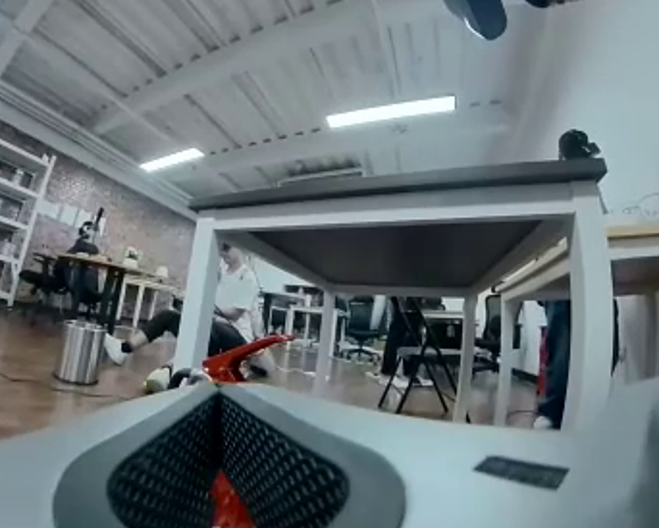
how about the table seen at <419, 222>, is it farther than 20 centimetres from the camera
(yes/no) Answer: yes
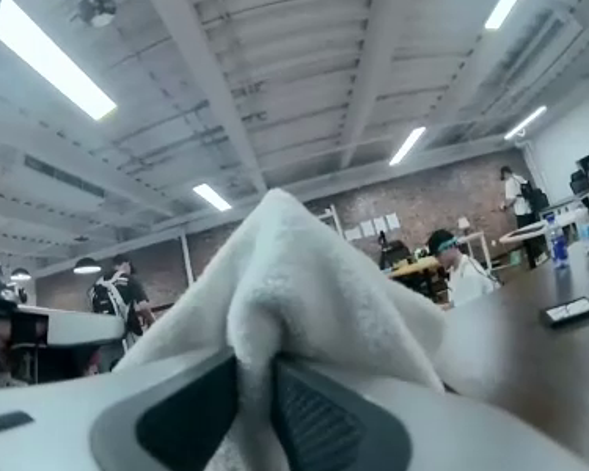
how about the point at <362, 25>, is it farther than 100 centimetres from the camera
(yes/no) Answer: yes
